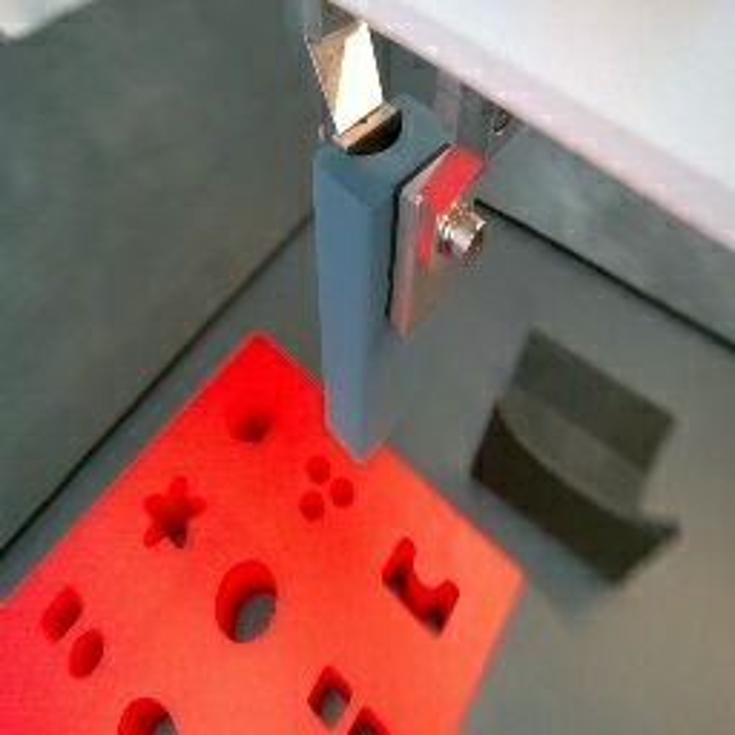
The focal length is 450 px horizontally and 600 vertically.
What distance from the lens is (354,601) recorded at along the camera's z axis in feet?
0.858

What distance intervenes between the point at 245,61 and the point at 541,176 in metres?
0.319

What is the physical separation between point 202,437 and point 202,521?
0.046m

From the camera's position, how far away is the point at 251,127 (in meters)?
0.465

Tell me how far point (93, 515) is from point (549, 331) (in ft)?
1.276

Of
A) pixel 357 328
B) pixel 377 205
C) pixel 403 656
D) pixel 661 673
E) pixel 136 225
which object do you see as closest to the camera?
pixel 377 205

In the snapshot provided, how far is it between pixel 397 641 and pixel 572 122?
234mm

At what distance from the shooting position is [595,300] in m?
0.446

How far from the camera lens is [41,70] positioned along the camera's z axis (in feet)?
1.062

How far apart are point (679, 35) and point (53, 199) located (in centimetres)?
38.3

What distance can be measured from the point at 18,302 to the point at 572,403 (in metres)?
0.421

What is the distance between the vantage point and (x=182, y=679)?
241 millimetres

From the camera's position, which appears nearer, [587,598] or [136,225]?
[587,598]

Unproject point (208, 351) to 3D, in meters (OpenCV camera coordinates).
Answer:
(-0.135, -0.013, 0.404)

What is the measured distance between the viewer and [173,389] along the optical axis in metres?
0.385

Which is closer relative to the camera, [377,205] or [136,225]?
[377,205]

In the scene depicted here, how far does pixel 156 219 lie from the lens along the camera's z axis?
389 millimetres

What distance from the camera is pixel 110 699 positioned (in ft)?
0.772

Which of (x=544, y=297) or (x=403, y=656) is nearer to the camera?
(x=403, y=656)

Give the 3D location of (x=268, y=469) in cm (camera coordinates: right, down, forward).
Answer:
(-6.0, 4.9, 29.9)

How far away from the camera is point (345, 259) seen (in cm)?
13.7

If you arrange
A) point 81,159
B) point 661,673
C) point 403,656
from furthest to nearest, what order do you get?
1. point 81,159
2. point 661,673
3. point 403,656

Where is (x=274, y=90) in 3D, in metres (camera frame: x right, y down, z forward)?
(-0.092, -0.227, 0.483)
